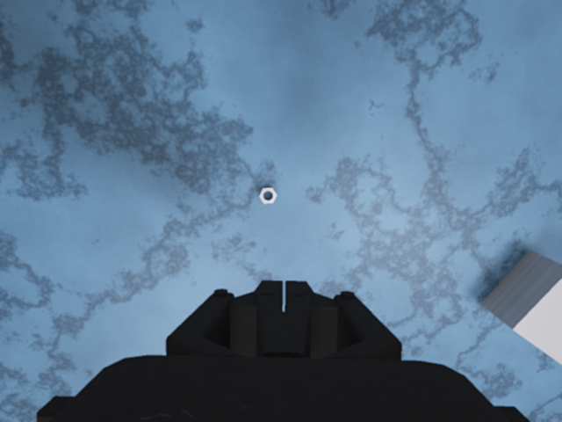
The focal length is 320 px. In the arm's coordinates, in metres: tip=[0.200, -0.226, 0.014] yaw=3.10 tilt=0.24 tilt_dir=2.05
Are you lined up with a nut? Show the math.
Nut: at (268, 200)
Going straight down, the gripper lands at: (269, 233)
Error right in the picture ≈ -0.001 m
Error up in the picture ≈ 0.024 m
Picture right, in the arm's axes = (cos(yaw), sin(yaw)) = (cos(3.10), sin(3.10)) = (-0.999, 0.042)
Picture up, in the arm's axes = (-sin(yaw), cos(yaw)) = (-0.042, -0.999)
Move = error right × picture right + error up × picture up = -0.001 × (-0.999, 0.042) + 0.024 × (-0.042, -0.999) = (0.000, -0.024) m
New position = tip + move = (0.200, -0.226) + (0.000, -0.024) = (0.200, -0.250) m
Distance to move = √(0.000² + (-0.024)²) = 0.024 m
Lined up (within 0.02 m)? 0.024 ≥ 0.02, so no
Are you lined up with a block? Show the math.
Block: at (532, 302)
Going straight down, the gripper lands at: (269, 233)
Error right in the picture ≈ 0.177 m
Error up in the picture ≈ -0.044 m
Picture right, in the arm's axes = (cos(yaw), sin(yaw)) = (cos(3.10), sin(3.10)) = (-0.999, 0.042)
Picture up, in the arm's axes = (-sin(yaw), cos(yaw)) = (-0.042, -0.999)
Move = error right × picture right + error up × picture up = 0.177 × (-0.999, 0.042) + (-0.044) × (-0.042, -0.999) = (-0.175, 0.051) m
New position = tip + move = (0.200, -0.226) + (-0.175, 0.051) = (0.025, -0.175) m
Distance to move = √((-0.175)² + 0.051²) = 0.182 m
Lined up (within 0.02 m)? 0.182 ≥ 0.02, so no
